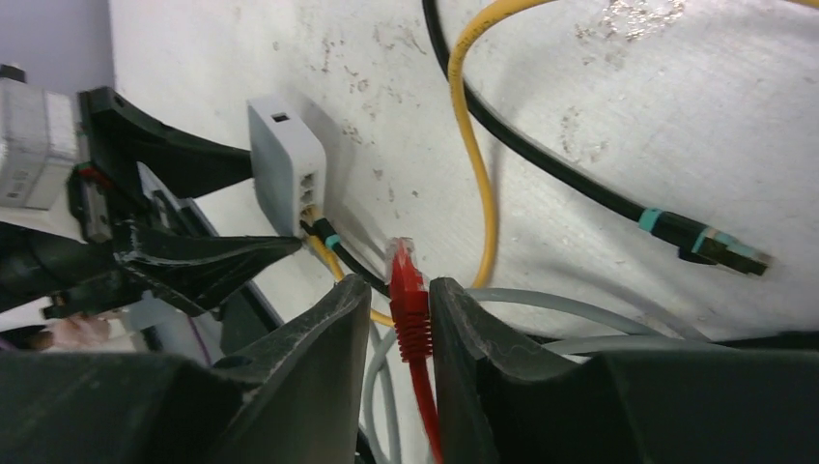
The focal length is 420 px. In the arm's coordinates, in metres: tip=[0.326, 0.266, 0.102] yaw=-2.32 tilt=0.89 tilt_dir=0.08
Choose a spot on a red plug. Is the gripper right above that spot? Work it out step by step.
Red plug: at (408, 292)
Going straight down, the gripper lands at: (520, 225)
Offset right in the image ~ 0.011 m (as if seen from straight overhead; perspective puts the point's pixel left of the landing spot)
Offset up in the image ~ 0.002 m
Image right, in the arm's axes = (cos(yaw), sin(yaw)) = (cos(-2.32), sin(-2.32)) = (-0.681, -0.732)
Image up, in the arm's axes = (-sin(yaw), cos(yaw)) = (0.732, -0.681)
Move = offset right * image right + offset up * image up = 0.011 * (-0.681, -0.732) + 0.002 * (0.732, -0.681) = (-0.006, -0.009) m
New position = tip + move = (0.326, 0.266) + (-0.006, -0.009) = (0.320, 0.257) m
Distance to move = sqrt((-0.006)**2 + (-0.009)**2) = 0.011 m
Lined up (within 0.02 m)? 0.011 < 0.02, so yes
